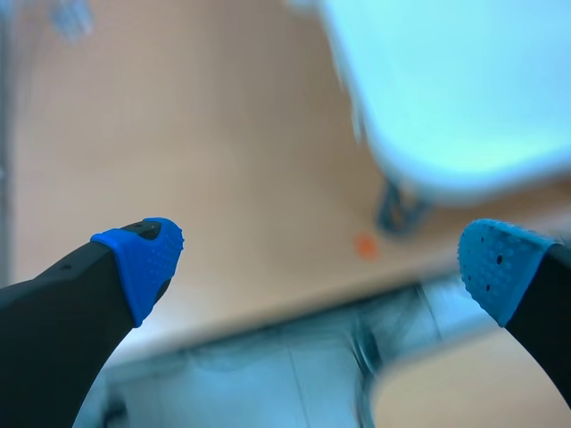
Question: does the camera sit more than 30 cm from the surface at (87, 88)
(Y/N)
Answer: Y

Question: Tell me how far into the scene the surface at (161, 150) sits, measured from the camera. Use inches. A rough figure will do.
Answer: 20 in

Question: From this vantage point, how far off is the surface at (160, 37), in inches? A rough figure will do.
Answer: 22 in

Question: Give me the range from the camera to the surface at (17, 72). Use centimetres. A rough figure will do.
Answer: 59 cm

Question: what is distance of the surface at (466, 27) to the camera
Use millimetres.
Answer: 241 mm

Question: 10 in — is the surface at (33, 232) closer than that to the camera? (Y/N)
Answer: N

